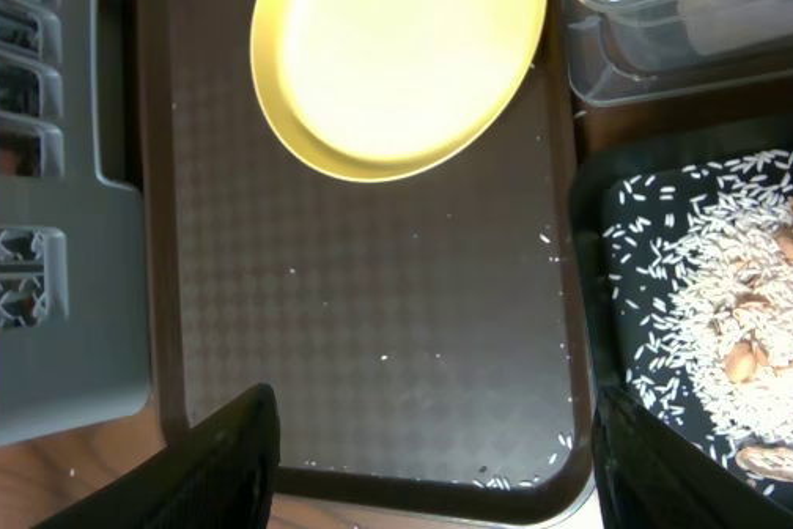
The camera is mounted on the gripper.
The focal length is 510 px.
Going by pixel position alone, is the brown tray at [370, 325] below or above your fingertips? In the picture, the brown tray at [370, 325] is above the fingertips.
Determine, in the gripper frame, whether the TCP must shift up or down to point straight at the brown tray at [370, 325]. Go down.
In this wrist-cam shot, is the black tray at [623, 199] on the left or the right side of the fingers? Right, I think.
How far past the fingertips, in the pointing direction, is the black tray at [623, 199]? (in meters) Estimated 0.163 m.
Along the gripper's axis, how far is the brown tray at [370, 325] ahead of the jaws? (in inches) Looks like 7.3 in.
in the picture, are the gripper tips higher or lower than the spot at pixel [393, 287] In the picture, the gripper tips appear lower than the spot at pixel [393, 287].
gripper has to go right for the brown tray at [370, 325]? no
